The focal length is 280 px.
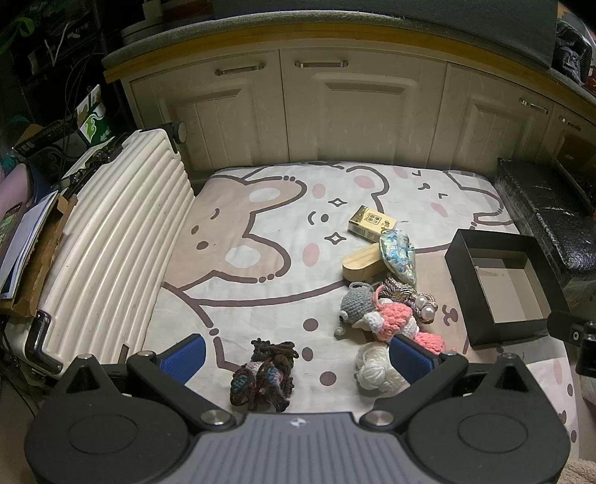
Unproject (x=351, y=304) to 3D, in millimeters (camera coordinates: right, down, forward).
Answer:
(71, 44, 358)

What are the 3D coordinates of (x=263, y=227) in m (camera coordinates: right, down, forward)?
(-0.063, -0.082, 0.520)

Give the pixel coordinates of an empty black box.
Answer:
(500, 286)

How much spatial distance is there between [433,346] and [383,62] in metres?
0.534

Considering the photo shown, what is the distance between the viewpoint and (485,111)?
46.8 cm

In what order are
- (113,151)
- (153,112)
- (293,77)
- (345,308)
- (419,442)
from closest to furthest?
1. (419,442)
2. (345,308)
3. (113,151)
4. (293,77)
5. (153,112)

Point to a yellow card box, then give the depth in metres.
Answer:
[370, 220], 0.475 metres

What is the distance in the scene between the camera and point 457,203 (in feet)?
1.772

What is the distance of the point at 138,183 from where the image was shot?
0.396m

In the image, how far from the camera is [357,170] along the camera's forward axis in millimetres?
606

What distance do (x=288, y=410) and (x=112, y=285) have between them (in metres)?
0.304

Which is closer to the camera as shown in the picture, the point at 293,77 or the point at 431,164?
the point at 293,77

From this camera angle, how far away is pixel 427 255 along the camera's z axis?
1.494 ft

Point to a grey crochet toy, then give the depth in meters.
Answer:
(357, 305), 0.353 meters

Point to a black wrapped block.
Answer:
(548,208)

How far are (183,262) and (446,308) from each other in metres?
0.468

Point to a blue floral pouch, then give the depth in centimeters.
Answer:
[398,255], 37.7 centimeters

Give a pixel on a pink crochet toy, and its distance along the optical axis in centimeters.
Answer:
(398, 318), 31.8 centimeters

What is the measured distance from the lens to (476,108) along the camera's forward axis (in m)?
0.467

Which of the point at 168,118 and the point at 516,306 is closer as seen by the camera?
the point at 516,306

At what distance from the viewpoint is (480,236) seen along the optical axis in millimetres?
403

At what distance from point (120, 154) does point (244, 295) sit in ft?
1.149

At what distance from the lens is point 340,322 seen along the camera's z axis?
39.0 cm
